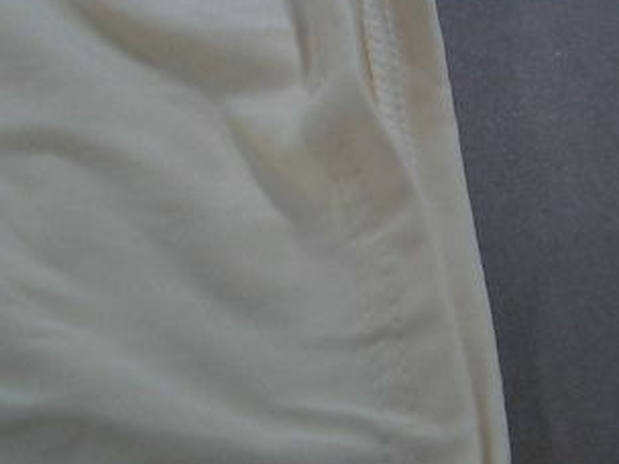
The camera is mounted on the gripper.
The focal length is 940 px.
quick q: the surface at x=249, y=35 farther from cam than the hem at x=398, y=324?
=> yes
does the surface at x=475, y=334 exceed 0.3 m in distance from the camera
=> no
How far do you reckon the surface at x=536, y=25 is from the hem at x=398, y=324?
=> approximately 0.096 m
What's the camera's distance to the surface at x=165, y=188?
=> approximately 0.216 m
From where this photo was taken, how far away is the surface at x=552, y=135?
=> approximately 0.225 m
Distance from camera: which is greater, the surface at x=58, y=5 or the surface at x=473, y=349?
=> the surface at x=58, y=5
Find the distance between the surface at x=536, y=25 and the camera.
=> approximately 0.244 m
